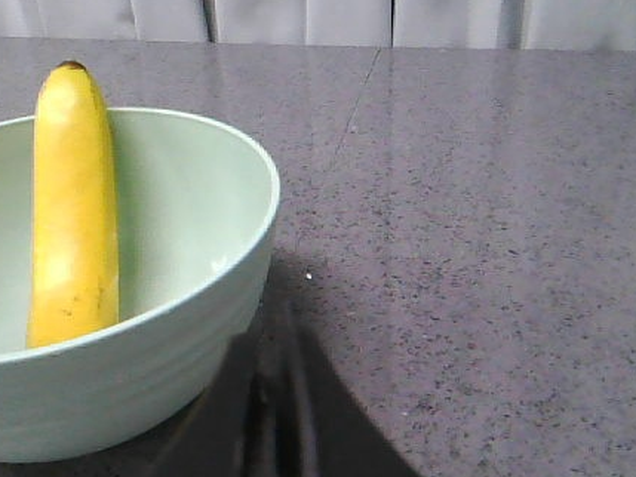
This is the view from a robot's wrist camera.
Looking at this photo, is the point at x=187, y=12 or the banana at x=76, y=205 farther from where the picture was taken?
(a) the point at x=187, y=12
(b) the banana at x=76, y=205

a

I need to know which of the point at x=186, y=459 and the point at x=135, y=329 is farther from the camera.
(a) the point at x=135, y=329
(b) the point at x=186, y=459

a

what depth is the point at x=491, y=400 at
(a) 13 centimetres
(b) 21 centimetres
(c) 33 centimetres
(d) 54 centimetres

c

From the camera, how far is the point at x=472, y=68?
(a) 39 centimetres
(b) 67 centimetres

b

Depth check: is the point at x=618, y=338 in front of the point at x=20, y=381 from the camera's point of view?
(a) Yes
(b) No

b

